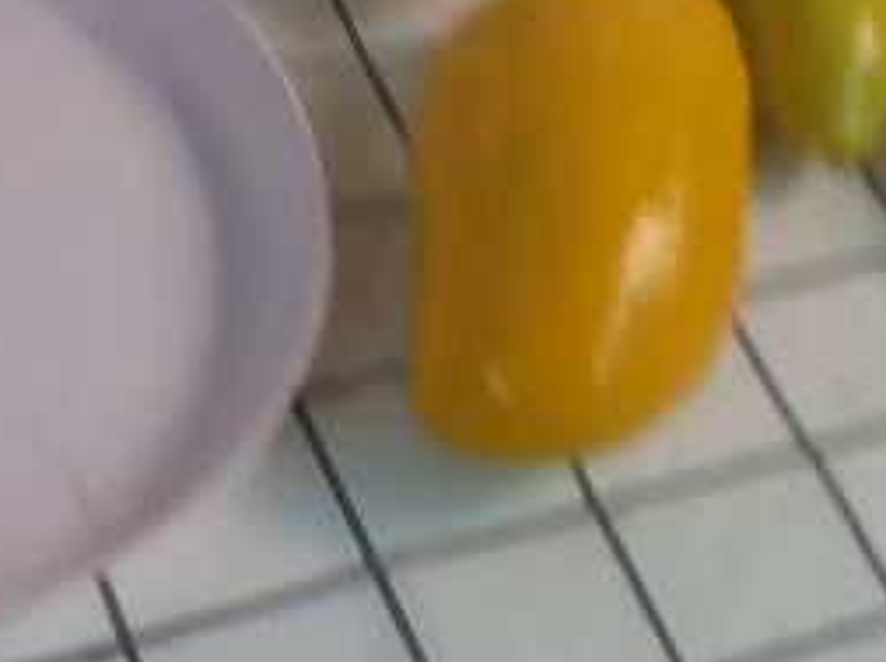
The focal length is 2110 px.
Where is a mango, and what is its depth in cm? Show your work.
Pixel: (583, 113)
Endpoints: (414, 204), (744, 204)
Size in the image = 744 - 414 = 330 px
True size ≈ 5.9 cm
Depth = focal length × true size / size in the image = 2110 × 5.9 / 330 = 37.7 cm
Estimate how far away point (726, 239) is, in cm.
37.6
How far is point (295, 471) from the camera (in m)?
0.387
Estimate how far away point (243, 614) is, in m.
0.373
